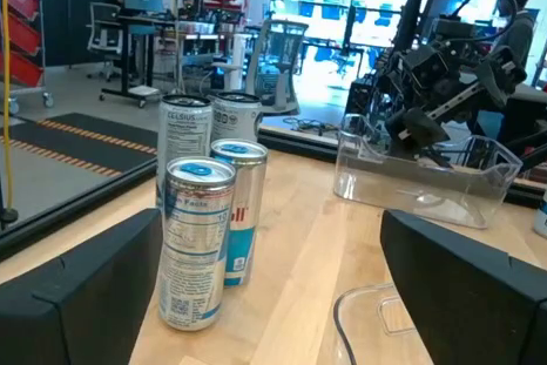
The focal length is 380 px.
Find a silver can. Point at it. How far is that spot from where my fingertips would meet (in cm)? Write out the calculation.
Where the fingertips would meet: at (281, 224), depth ≈ 11.0 cm
Silver can: at (200, 182), depth ≈ 26.5 cm
Forward = object depth - fingertip depth = 26.5 - 11.0 = 15.5 cm
Right of the fingertips ≈ -4.2 cm
Down from the fingertips ≈ -0.2 cm
Straight-line distance = √(forward² + right² + down²) = √(15.5² + (-4.2)² + (-0.2)²) = 16.1 cm
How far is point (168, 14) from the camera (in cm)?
386.5
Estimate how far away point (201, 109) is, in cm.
31.7
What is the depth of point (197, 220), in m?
0.28
